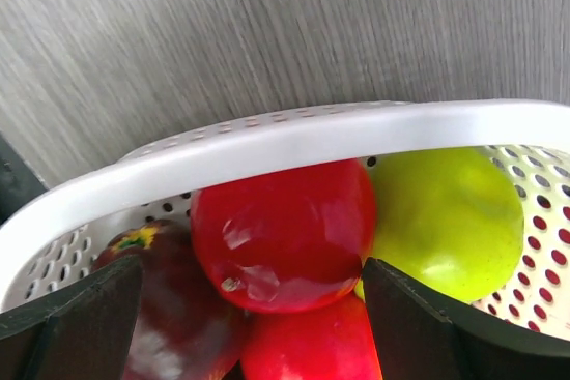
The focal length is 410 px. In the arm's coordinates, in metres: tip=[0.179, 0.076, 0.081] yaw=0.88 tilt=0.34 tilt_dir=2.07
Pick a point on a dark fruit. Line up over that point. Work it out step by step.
Dark fruit: at (174, 310)
Where the gripper would land: (251, 264)
Gap right in the picture ≈ -0.030 m
Gap up in the picture ≈ -0.023 m
Picture right, in the arm's axes = (cos(yaw), sin(yaw)) = (cos(0.88), sin(0.88)) = (0.637, 0.771)
Picture up, in the arm's axes = (-sin(yaw), cos(yaw)) = (-0.771, 0.637)
Move = gap right × picture right + gap up × picture up = -0.030 × (0.637, 0.771) + (-0.023) × (-0.771, 0.637) = (-0.001, -0.038) m
Target = tip + move = (0.179, 0.076) + (-0.001, -0.038) = (0.178, 0.038) m
Distance to move = √((-0.001)² + (-0.038)²) = 0.038 m
Lined up before the move (within 0.02 m)? 0.038 ≥ 0.02, so no
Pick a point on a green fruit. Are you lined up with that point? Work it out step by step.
Green fruit: at (444, 223)
Where the gripper would land: (251, 264)
Gap right in the picture ≈ 0.074 m
Gap up in the picture ≈ 0.011 m
Picture right, in the arm's axes = (cos(yaw), sin(yaw)) = (cos(0.88), sin(0.88)) = (0.637, 0.771)
Picture up, in the arm's axes = (-sin(yaw), cos(yaw)) = (-0.771, 0.637)
Move = gap right × picture right + gap up × picture up = 0.074 × (0.637, 0.771) + 0.011 × (-0.771, 0.637) = (0.039, 0.064) m
Target = tip + move = (0.179, 0.076) + (0.039, 0.064) = (0.218, 0.140) m
Distance to move = √(0.039² + 0.064²) = 0.075 m
Lined up (within 0.02 m)? 0.075 ≥ 0.02, so no
